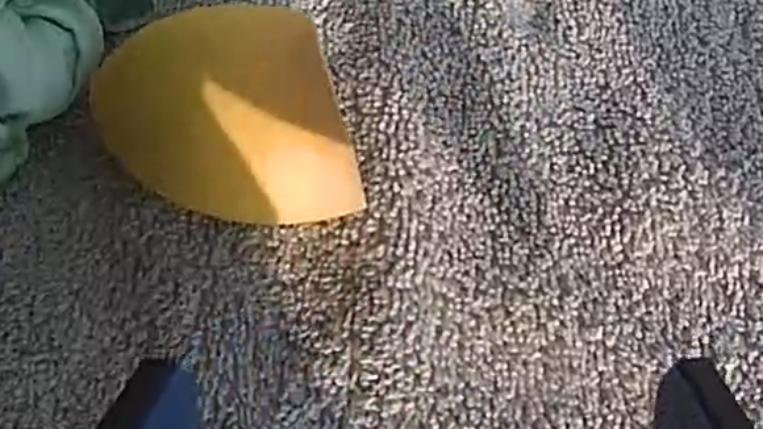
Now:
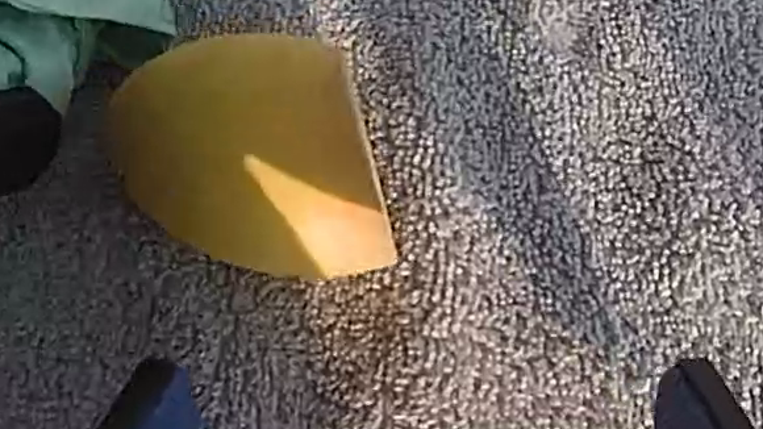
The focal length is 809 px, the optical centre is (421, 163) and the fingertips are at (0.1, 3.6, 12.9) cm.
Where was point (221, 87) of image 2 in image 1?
[199, 58]
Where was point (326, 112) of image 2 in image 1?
[297, 80]
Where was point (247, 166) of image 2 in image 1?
[225, 131]
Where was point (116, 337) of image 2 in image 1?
[103, 293]
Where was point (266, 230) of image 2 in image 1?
[242, 189]
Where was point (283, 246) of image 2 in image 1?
[258, 204]
